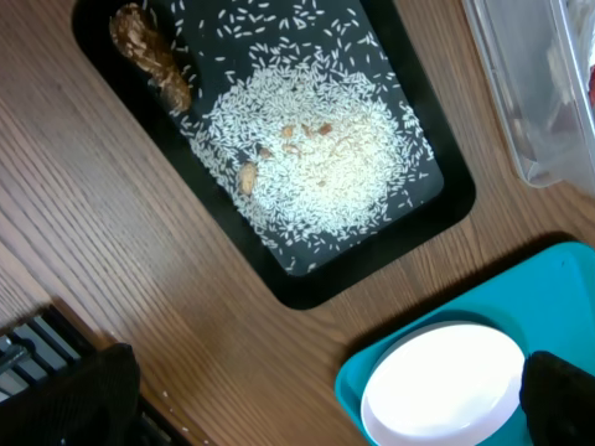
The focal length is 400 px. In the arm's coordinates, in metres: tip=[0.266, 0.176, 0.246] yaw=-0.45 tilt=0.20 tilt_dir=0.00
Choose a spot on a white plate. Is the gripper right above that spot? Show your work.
White plate: pixel (439, 400)
Where the gripper would land: (277, 155)
Offset right in the image ≈ 0.172 m
Offset up in the image ≈ -0.285 m
Image right, in the arm's axes = (cos(yaw), sin(yaw)) = (cos(-0.45), sin(-0.45)) = (0.900, -0.435)
Image up, in the arm's axes = (-sin(yaw), cos(yaw)) = (0.435, 0.900)
Move = offset right × image right + offset up × image up = 0.172 × (0.900, -0.435) + (-0.285) × (0.435, 0.900) = (0.031, -0.331) m
New position = tip + move = (0.266, 0.176) + (0.031, -0.331) = (0.297, -0.155) m
Length of the move = √(0.031² + (-0.331)²) = 0.332 m
Lined up (within 0.02 m)? 0.332 ≥ 0.02, so no
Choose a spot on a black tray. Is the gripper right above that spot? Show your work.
Black tray: pixel (304, 291)
Where the gripper would land: (277, 155)
Offset right in the image ≈ 0.020 m
Offset up in the image ≈ -0.126 m
Image right, in the arm's axes = (cos(yaw), sin(yaw)) = (cos(-0.45), sin(-0.45)) = (0.900, -0.435)
Image up, in the arm's axes = (-sin(yaw), cos(yaw)) = (0.435, 0.900)
Move = offset right × image right + offset up × image up = 0.020 × (0.900, -0.435) + (-0.126) × (0.435, 0.900) = (-0.037, -0.122) m
New position = tip + move = (0.266, 0.176) + (-0.037, -0.122) = (0.229, 0.054) m
Length of the move = √((-0.037)² + (-0.122)²) = 0.127 m
Lined up (within 0.02 m)? 0.127 ≥ 0.02, so no
